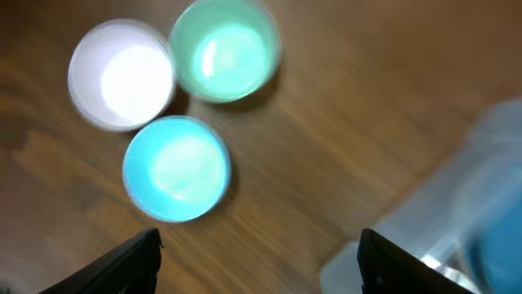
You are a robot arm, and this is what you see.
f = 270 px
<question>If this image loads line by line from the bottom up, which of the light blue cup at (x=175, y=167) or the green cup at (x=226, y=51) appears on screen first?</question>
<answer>the light blue cup</answer>
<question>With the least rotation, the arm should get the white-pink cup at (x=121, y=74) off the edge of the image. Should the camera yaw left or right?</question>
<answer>right</answer>
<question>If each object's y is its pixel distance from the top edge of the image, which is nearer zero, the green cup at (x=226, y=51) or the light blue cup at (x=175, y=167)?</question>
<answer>the green cup</answer>
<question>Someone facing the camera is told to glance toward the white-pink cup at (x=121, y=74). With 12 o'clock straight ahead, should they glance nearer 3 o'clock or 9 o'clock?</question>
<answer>3 o'clock</answer>
